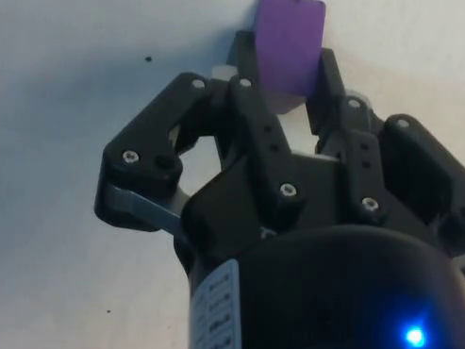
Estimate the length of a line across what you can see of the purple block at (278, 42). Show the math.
Physical size: about 2.7 cm
Endpoints: (255, 39), (321, 48)
Size in pixels = sqrt((321 - 255)^2 + (48 - 39)^2) = 67 px
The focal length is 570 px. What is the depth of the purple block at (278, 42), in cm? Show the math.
Depth = focal length * physical size / size in pixels = 570 * 2.7 / 67 = 23.0 cm
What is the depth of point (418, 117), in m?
0.287
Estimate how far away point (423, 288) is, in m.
0.110
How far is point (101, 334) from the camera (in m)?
0.382
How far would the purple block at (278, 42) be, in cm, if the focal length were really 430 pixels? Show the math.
Depth = focal length * physical size / size in pixels = 430 * 2.7 / 67 = 17.3 cm
